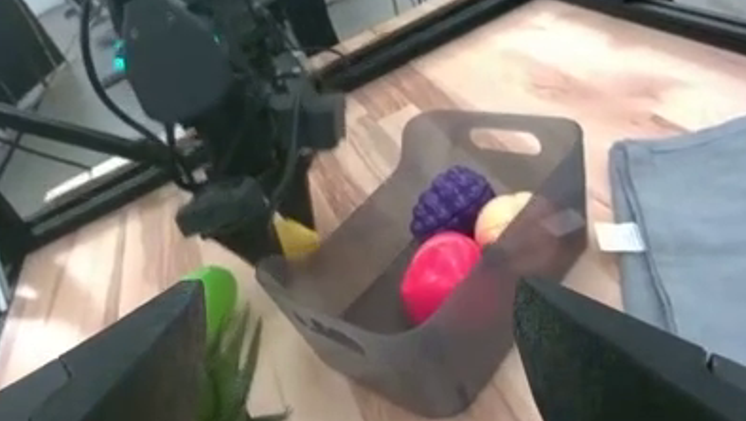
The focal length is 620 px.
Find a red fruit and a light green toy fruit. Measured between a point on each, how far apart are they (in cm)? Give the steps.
Red fruit: at (442, 264), depth ≈ 37.1 cm
Light green toy fruit: at (218, 279), depth ≈ 48.0 cm
Offset in the image plane ≈ 15.1 cm
Depth offset = 48.0 - 37.1 = 10.9 cm
Distance = √(offset in the image plane² + depth offset²) = √(15.1² + 10.9²) = 18.6 cm
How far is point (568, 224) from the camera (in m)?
0.379
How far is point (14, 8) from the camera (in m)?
4.600
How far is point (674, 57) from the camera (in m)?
0.536
